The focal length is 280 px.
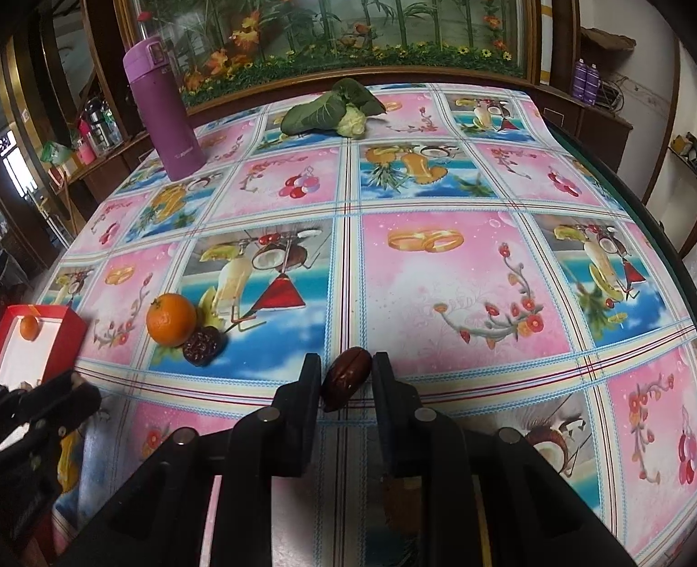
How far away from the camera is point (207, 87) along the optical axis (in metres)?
0.94

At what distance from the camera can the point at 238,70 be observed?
35.91 inches

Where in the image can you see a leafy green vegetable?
[329,111]

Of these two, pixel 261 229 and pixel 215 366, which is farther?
pixel 261 229

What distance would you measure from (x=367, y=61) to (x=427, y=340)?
1.24m

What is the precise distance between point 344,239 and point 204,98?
1.32 meters

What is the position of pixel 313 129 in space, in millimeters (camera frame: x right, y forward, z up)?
(-51, 372, 230)

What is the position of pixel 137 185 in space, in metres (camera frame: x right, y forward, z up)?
(-0.368, 0.367, 0.175)

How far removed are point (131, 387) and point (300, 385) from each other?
145 millimetres

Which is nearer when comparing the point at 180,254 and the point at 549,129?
the point at 180,254

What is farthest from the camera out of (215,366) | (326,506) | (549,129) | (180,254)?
(549,129)

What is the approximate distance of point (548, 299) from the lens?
0.485ft

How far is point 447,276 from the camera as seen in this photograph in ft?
0.55

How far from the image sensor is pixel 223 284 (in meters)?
0.19

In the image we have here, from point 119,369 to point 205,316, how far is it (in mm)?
87

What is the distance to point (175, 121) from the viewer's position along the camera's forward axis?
0.925ft

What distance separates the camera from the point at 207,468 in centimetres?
5.8

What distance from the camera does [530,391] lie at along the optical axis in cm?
11.5
